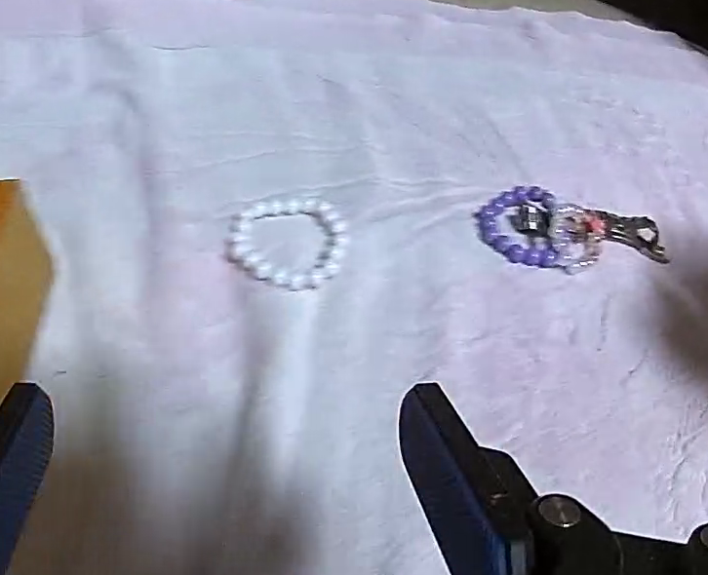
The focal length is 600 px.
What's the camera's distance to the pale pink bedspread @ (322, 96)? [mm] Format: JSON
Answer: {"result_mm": 439}
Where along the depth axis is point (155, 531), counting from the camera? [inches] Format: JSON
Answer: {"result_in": 8.5}
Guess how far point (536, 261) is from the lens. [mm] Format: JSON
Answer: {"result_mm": 317}
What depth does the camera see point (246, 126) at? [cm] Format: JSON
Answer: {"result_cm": 40.8}
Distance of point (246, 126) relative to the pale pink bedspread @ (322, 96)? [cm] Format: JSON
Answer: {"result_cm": 6.8}
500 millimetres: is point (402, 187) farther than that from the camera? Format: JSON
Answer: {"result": false}
